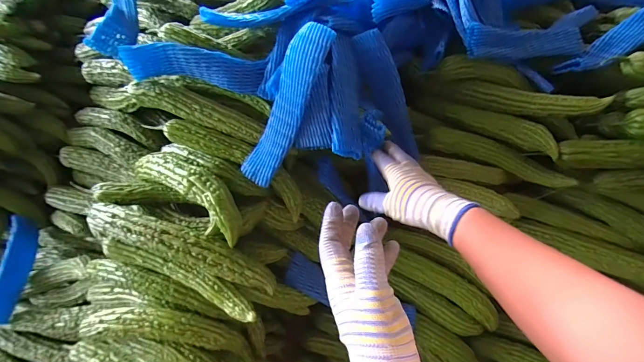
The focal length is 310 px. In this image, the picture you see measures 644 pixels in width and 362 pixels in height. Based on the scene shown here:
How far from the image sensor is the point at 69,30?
0.727 metres

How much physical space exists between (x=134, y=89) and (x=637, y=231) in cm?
86.9

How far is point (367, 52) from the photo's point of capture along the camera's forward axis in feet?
1.616

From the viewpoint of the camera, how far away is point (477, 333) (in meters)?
0.537

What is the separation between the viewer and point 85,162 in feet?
2.144

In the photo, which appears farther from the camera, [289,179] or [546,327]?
[289,179]

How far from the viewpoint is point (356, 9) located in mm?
526

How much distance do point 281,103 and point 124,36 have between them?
32.5 cm

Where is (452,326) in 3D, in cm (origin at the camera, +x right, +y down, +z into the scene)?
(22.5, 25.1, 53.6)

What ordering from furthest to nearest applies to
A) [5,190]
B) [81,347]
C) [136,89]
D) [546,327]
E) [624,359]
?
[5,190]
[81,347]
[136,89]
[546,327]
[624,359]

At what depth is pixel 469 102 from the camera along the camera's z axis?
1.909ft

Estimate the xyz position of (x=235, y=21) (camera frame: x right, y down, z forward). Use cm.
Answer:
(-12.7, -23.3, 45.3)

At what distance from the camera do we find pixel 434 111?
608 mm

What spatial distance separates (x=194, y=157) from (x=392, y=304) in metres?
0.399

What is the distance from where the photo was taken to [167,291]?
18.57 inches

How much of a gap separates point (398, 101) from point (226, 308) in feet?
1.360

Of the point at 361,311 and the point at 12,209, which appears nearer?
the point at 361,311

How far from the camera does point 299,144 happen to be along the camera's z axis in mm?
458

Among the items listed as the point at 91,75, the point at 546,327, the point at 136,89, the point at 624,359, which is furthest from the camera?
the point at 91,75

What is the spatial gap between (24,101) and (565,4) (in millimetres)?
1252

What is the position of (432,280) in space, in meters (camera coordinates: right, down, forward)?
(0.197, 0.178, 0.553)

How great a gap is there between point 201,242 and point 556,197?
622 millimetres

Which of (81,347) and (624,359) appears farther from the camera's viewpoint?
(81,347)
